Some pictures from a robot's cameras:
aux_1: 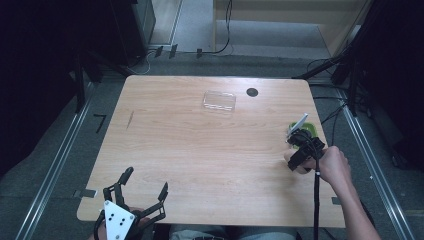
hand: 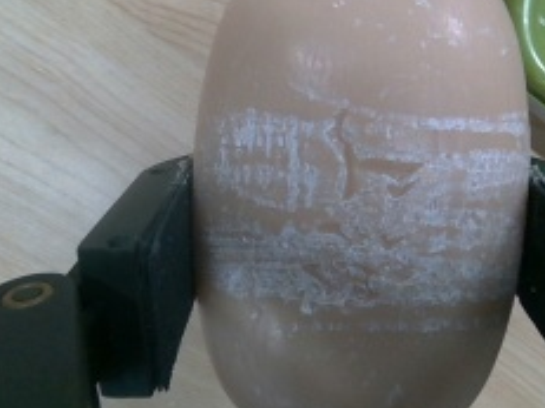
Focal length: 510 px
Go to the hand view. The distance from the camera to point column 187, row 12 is 14 centimetres.
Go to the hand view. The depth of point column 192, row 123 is 15 centimetres.
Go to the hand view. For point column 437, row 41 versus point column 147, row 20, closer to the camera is point column 437, row 41.
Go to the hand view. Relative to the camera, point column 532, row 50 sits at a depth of 11 centimetres.
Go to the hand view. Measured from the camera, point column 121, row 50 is 15 centimetres away.
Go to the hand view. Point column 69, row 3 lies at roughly 14 centimetres from the camera.
